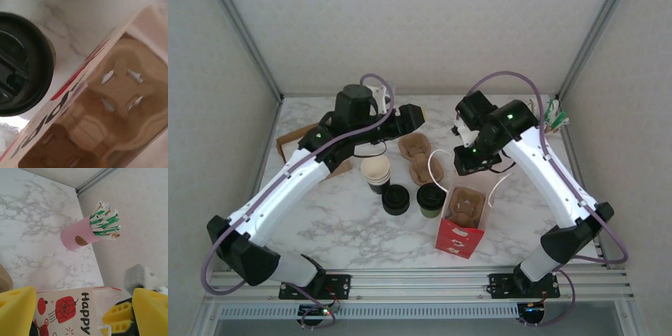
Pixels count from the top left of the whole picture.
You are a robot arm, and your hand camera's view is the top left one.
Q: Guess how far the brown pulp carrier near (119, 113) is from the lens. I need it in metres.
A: 0.340 metres.
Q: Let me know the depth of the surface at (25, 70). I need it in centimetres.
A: 22.0 centimetres.
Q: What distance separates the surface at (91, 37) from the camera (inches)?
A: 13.1 inches.
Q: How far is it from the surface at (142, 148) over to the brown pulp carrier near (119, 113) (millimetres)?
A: 49 millimetres.
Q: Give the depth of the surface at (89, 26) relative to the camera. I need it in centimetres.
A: 33.1 centimetres.
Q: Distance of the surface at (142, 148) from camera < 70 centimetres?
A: Yep.
